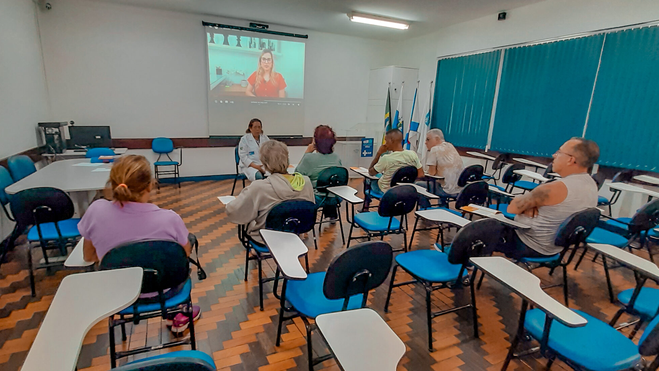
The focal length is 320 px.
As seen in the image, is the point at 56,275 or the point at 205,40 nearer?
the point at 56,275

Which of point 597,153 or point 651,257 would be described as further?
point 651,257

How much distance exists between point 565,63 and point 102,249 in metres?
5.65

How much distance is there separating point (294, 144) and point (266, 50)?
1.97 metres

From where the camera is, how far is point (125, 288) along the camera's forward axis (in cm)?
129

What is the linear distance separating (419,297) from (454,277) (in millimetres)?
741

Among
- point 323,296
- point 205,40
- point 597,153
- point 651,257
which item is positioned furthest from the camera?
point 205,40

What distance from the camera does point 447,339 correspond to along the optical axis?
7.24 feet

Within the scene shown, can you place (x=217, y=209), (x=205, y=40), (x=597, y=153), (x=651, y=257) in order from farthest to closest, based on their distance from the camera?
(x=205, y=40)
(x=217, y=209)
(x=651, y=257)
(x=597, y=153)

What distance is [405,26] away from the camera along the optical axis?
5.90 m

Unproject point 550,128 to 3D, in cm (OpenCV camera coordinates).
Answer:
(325, -84, 465)

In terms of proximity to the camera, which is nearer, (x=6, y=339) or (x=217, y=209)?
(x=6, y=339)

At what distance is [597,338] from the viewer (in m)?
1.53

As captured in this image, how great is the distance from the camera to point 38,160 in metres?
4.23

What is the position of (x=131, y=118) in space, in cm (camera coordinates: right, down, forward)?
(-353, -119, 565)

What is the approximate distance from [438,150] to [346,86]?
12.8 feet

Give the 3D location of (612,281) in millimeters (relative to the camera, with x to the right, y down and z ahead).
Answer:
(2784, 939, 3086)

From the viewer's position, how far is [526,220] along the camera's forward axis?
244 centimetres

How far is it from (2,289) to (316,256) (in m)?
2.63

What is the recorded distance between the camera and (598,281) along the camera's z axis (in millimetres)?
3088

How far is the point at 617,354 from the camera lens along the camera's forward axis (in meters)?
1.43

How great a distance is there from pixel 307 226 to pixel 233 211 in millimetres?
549

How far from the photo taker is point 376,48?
7351mm
